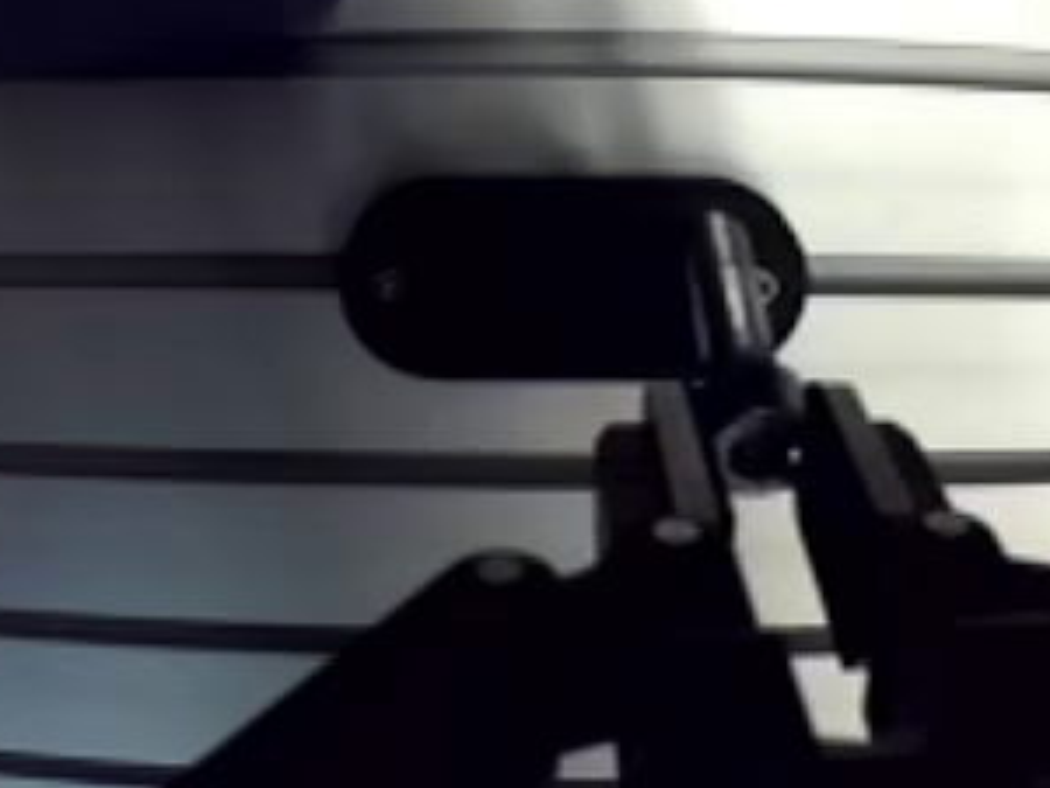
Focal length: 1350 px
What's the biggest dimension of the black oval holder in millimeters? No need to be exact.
104
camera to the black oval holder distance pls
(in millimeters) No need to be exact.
291
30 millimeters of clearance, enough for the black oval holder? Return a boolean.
false
